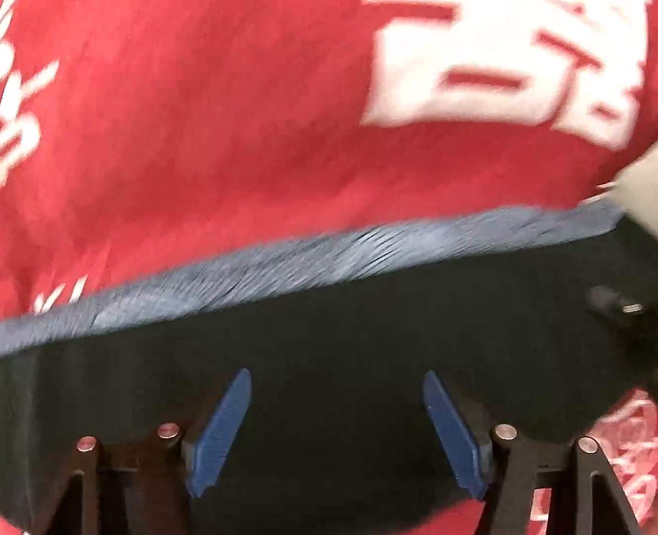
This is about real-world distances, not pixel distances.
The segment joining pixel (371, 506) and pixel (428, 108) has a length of 9.1 inches.
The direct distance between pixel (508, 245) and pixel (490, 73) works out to 5.3 inches.
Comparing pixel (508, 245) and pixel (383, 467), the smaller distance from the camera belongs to pixel (383, 467).
